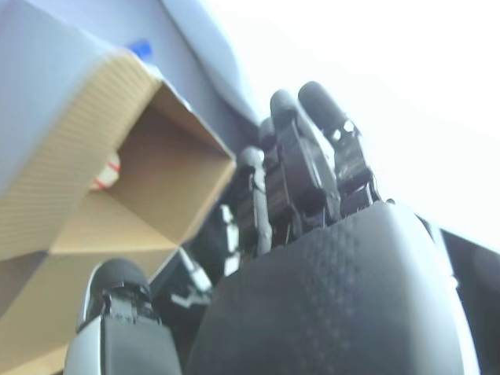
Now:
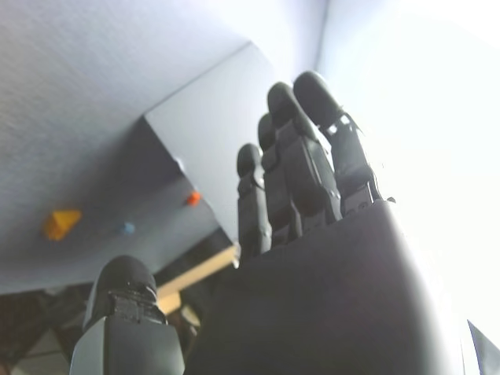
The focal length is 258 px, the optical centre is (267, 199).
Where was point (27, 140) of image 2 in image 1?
out of view
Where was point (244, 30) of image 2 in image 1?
out of view
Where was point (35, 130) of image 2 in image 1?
out of view
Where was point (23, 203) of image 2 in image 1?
out of view
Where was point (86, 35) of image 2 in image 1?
out of view
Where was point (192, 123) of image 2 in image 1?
out of view
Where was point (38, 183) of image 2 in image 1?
out of view
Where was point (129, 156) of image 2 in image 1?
out of view
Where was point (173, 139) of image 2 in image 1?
out of view
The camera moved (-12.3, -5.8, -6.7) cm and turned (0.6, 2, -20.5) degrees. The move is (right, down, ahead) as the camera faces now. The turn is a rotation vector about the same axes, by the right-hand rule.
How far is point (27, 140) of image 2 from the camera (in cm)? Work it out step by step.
Match in image 1: out of view, so can't triangulate
Depth ≈ 21.5 cm
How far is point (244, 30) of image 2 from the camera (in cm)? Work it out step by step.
Match in image 1: out of view, so can't triangulate
Depth ≈ 26.3 cm
